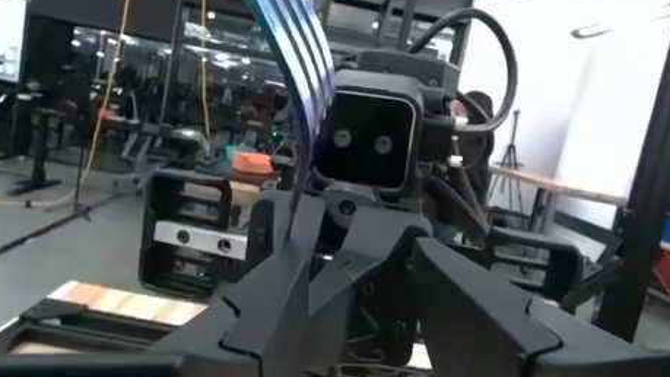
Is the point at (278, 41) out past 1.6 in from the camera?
yes

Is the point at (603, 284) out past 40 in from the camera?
no

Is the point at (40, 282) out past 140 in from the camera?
no

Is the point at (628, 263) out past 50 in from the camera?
no

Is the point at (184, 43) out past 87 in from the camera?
yes

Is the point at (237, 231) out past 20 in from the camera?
no

